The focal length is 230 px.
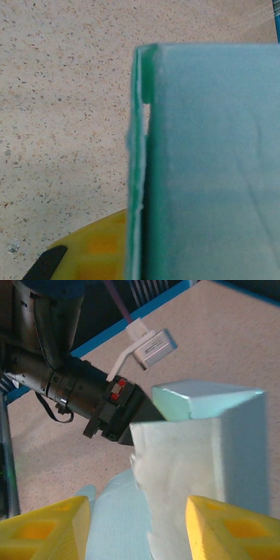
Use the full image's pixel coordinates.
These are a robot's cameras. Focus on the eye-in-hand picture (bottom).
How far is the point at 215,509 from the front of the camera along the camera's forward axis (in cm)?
7.7

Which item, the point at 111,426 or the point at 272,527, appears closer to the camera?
the point at 272,527

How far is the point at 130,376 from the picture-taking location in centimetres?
55.7

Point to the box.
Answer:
[203, 443]

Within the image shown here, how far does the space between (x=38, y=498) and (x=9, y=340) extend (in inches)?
13.49

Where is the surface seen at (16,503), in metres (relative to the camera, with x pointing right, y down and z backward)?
(-0.253, 0.171, -0.457)

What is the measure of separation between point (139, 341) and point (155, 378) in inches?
11.74

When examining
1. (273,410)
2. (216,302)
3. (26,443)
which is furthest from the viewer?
(216,302)

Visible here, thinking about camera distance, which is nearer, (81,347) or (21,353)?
(21,353)

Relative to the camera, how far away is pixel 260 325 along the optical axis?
0.51m

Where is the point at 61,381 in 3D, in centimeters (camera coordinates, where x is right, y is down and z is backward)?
(-7.9, -3.9, -23.1)

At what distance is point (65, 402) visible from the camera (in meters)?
0.24

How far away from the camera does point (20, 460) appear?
52.1 cm

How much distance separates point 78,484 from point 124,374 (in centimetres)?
28.4

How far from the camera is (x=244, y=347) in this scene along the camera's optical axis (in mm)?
490

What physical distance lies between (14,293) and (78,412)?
4.73 inches

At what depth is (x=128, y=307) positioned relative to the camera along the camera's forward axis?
0.73 m

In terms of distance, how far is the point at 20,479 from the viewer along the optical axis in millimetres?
489
